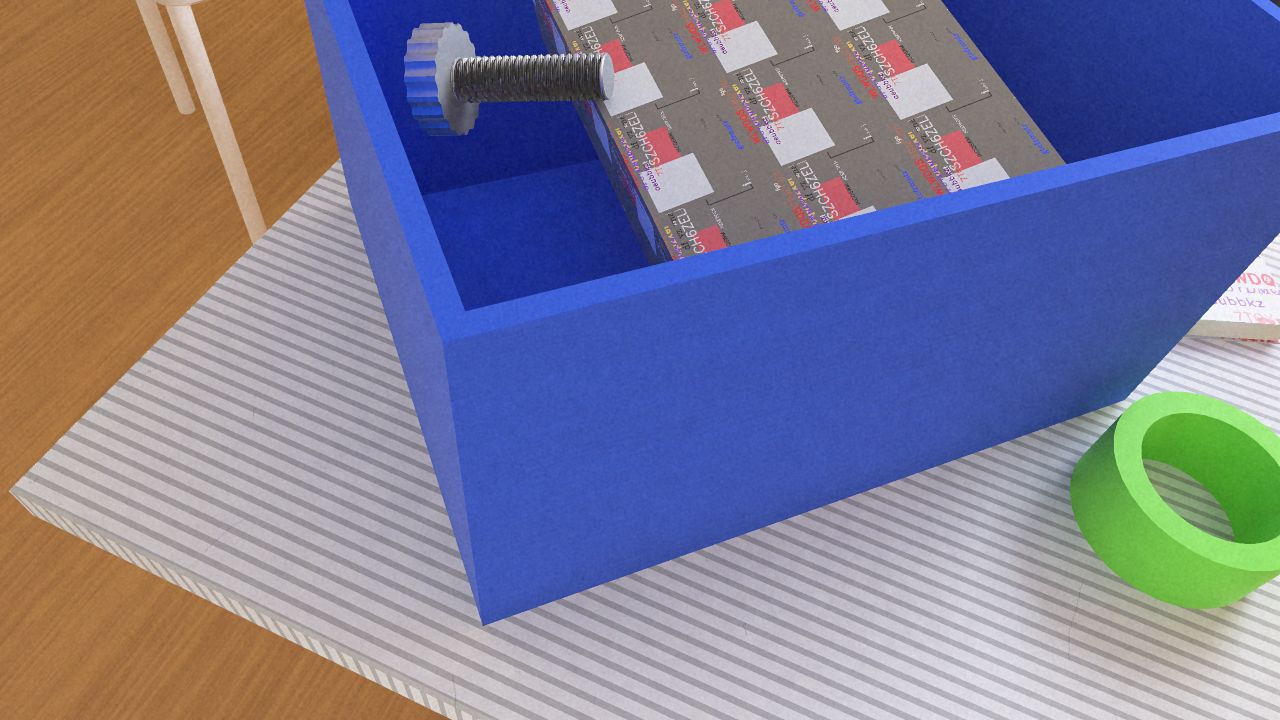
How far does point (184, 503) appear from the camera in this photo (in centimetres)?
44.9

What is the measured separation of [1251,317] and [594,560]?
0.452 metres

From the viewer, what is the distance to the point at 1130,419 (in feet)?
1.553

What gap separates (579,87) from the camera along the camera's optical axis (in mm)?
380

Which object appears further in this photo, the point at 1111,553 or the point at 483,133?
the point at 483,133

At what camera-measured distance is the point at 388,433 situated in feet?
1.586

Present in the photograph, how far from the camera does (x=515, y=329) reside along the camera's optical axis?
258mm

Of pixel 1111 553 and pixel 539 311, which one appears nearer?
pixel 539 311

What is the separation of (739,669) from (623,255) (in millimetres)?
267

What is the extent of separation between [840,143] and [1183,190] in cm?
13.5

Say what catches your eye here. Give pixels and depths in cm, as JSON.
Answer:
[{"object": "bolt", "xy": [467, 79], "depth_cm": 38.8}]

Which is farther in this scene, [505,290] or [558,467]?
[505,290]

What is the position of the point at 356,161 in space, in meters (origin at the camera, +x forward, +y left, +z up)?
(0.406, 0.129, 0.090)

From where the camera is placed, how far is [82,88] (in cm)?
166.3

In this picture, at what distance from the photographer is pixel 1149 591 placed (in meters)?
0.464

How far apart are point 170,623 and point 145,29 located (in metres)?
1.266

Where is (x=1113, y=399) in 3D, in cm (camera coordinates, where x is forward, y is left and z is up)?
(53.3, -28.2, -2.3)

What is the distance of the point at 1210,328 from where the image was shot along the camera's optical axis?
0.573m
